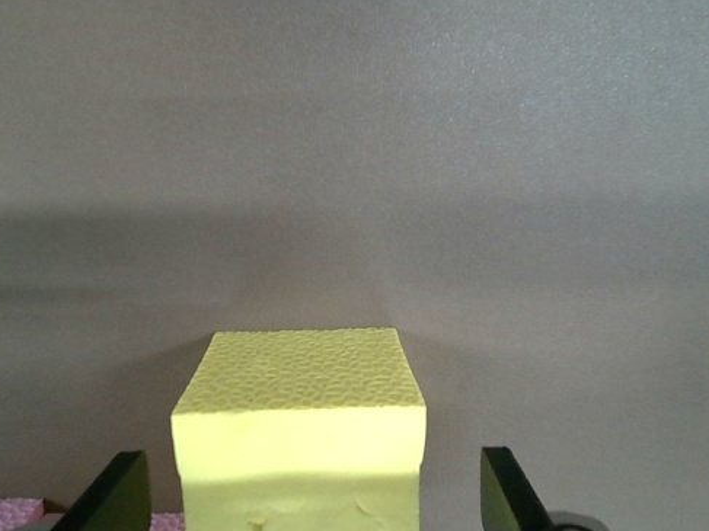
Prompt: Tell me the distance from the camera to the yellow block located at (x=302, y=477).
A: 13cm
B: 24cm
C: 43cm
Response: A

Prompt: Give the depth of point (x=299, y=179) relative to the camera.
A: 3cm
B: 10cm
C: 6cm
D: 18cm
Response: D

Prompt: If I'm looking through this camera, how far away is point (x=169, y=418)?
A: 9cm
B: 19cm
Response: B

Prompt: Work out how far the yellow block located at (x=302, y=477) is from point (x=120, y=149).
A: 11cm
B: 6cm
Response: A

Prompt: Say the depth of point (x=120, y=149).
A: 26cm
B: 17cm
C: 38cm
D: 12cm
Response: B

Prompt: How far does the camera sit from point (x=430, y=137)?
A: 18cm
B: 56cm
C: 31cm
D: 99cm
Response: A

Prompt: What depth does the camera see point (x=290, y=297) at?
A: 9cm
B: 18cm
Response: B

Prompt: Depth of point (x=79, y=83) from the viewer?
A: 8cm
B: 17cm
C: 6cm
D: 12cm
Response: B

